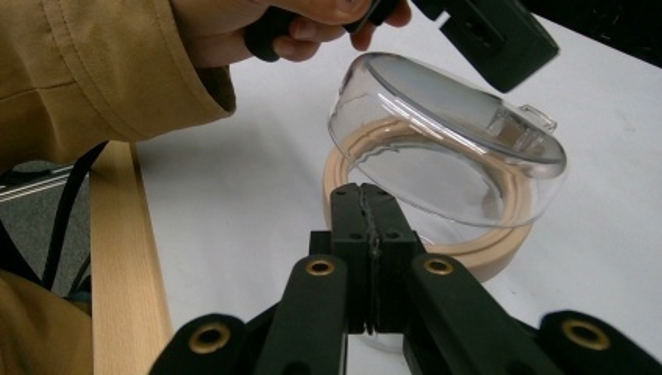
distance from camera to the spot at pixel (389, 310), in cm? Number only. 7.4
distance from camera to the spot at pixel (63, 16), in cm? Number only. 17.6
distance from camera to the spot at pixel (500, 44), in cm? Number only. 13.3
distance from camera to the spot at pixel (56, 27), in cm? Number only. 17.6
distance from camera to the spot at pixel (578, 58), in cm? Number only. 37.0
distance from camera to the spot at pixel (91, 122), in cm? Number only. 20.4
